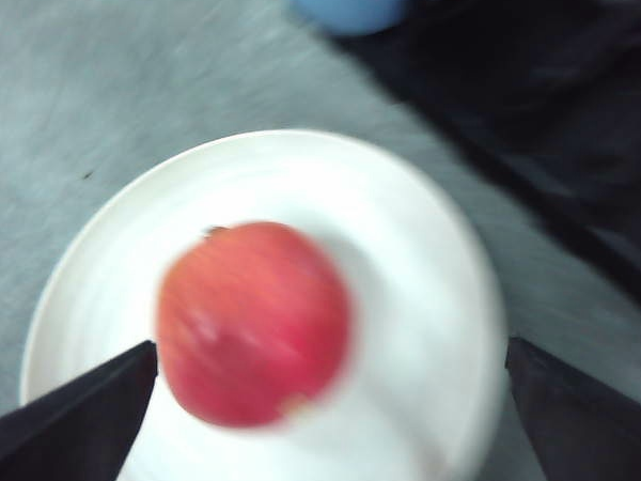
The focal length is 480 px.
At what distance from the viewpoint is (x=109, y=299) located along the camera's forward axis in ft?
0.791

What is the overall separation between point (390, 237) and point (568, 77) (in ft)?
0.368

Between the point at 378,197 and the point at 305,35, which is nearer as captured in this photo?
the point at 378,197

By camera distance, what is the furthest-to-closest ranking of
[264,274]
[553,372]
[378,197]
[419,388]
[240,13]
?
1. [240,13]
2. [378,197]
3. [419,388]
4. [264,274]
5. [553,372]

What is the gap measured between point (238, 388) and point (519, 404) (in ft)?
0.281

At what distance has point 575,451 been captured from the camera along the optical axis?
8.8 cm

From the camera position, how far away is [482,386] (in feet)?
0.667

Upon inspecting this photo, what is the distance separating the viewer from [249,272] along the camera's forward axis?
160 mm

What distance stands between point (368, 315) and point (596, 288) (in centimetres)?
10.2

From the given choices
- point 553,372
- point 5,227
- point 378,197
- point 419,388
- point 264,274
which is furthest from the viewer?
point 5,227

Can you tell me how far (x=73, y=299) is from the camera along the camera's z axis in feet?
0.766

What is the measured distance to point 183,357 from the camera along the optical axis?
0.158 metres

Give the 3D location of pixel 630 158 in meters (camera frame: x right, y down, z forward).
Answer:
(0.138, -0.036, 0.212)

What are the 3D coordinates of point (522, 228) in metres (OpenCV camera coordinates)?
(0.096, -0.006, 0.227)

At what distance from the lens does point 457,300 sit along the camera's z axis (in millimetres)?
215

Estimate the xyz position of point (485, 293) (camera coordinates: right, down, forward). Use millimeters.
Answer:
(75, 24, 218)

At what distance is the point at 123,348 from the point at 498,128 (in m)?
0.206

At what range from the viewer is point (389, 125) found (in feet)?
0.858

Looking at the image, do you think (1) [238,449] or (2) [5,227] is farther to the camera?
(2) [5,227]

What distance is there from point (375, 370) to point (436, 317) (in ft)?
0.118

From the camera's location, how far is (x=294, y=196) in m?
0.252

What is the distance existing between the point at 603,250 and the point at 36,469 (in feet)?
0.683

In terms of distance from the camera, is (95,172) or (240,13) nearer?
(95,172)
